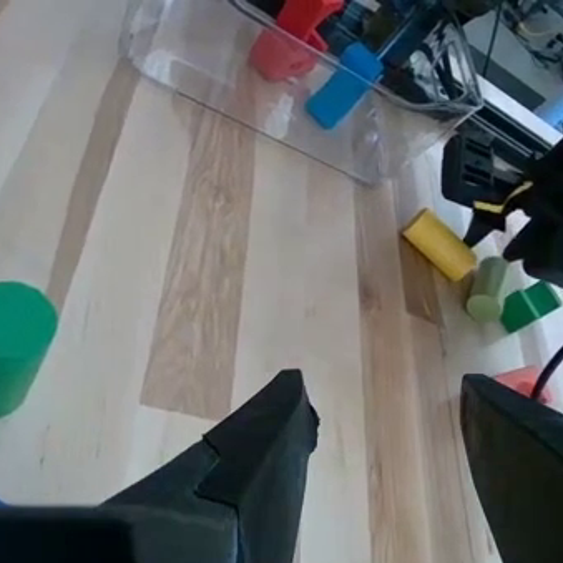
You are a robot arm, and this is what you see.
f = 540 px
Dragging both straight at the camera, does the yellow cylinder at column 427, row 233 reach it after the green cylinder at column 7, row 316? -> yes
Would `dist(the green cylinder at column 7, row 316) > dist(the yellow cylinder at column 427, row 233)` evaluate to true, with dist measured from the camera? -> no
Taking x as the pixel column, increasing rightward, which object would argmax over x return: the yellow cylinder at column 427, row 233 or the green cylinder at column 7, row 316? -> the yellow cylinder
If tape were laid horizontally from the left edge of the picture, which would it reach using less tape, the green cylinder at column 7, row 316 or the yellow cylinder at column 427, row 233? -> the green cylinder
